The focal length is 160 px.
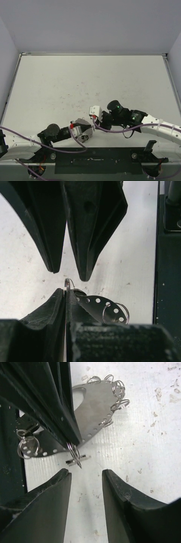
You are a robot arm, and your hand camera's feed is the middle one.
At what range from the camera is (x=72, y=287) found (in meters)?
0.29

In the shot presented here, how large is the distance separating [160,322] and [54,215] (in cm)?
19.6

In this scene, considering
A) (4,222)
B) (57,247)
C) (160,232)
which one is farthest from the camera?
(4,222)

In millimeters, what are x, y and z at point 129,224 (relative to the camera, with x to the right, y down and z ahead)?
(83, -103, 370)

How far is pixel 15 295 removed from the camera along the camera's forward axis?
11.79 inches

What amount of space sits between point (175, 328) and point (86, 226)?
19.0 cm

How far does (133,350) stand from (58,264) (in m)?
0.15

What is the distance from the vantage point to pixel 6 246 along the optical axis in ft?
1.32

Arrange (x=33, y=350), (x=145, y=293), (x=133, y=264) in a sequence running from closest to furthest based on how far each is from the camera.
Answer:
(x=33, y=350) < (x=145, y=293) < (x=133, y=264)

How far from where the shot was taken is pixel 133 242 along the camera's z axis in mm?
332

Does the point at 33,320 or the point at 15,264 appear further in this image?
the point at 15,264

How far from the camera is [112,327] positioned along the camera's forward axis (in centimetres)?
3.3

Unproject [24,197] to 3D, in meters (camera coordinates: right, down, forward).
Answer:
(-0.048, -0.054, 0.115)

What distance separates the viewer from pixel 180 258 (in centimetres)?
29.2

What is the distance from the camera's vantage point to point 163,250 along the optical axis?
1.014ft

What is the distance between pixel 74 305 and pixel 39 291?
21.7 cm

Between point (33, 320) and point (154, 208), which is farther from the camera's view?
point (154, 208)

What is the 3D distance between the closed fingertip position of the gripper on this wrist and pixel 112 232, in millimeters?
72

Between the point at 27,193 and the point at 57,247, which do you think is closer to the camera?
the point at 27,193

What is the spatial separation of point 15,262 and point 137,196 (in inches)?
13.59

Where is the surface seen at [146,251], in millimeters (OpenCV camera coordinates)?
(102, -36, 313)

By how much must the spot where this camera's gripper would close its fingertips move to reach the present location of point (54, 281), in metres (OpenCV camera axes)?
(-0.046, 0.000, 0.158)

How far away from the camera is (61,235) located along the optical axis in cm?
16.9

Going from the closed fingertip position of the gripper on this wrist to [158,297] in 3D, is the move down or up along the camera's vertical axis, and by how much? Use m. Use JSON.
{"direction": "down", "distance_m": 0.020}

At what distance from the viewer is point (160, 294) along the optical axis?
25.8cm

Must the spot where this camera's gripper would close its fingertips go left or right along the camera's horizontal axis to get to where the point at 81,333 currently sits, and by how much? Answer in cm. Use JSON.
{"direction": "right", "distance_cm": 2.1}

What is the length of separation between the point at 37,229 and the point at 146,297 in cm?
19.4
